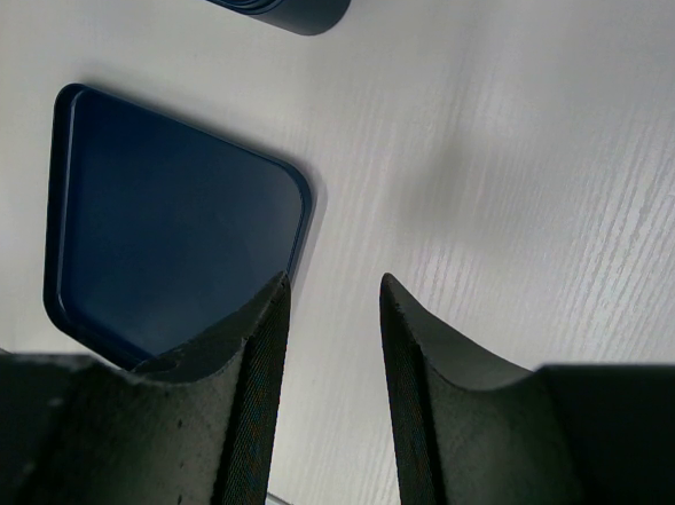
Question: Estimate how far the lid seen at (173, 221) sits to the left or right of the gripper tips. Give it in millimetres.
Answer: left by 103 mm

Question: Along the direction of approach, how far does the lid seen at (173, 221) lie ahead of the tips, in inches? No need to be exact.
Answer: ~4 in

